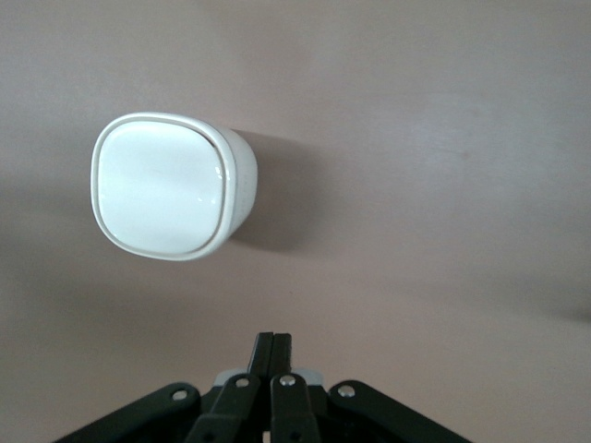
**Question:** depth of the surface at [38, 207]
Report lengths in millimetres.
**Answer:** roughly 477 mm

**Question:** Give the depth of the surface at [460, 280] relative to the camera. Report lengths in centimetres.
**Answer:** roughly 43.6 cm

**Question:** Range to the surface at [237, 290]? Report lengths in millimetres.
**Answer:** roughly 469 mm

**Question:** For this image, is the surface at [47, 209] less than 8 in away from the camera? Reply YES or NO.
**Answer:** NO

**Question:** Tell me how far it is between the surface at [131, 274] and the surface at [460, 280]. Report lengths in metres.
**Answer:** roughly 0.428 m

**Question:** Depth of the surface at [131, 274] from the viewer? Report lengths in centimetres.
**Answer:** roughly 48.1 cm

